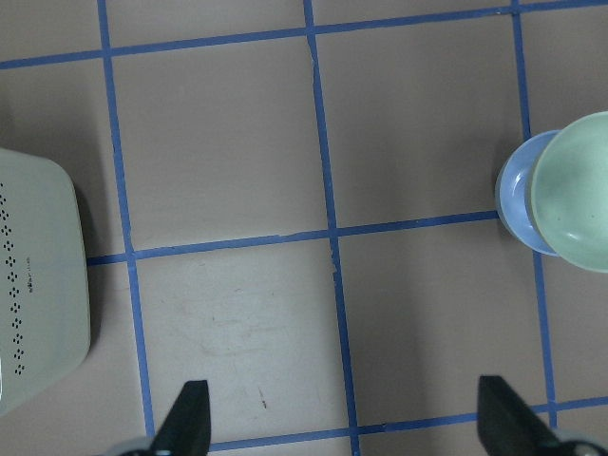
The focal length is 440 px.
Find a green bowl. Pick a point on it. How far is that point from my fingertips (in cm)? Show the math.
Where the fingertips would meet: at (340, 387), depth ~ 16.0 cm
Green bowl: at (566, 201), depth ~ 48.2 cm
Ahead = object depth - fingertip depth = 48.2 - 16.0 = 32.2 cm
Right of the fingertips ~ 27.2 cm
Down from the fingertips ~ -8.8 cm
Distance = sqrt(ahead**2 + right**2 + down**2) = sqrt(32.2**2 + 27.2**2 + (-8.8)**2) = 43.1 cm
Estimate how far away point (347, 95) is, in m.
0.518
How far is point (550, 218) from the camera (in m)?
0.486
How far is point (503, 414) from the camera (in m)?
0.126
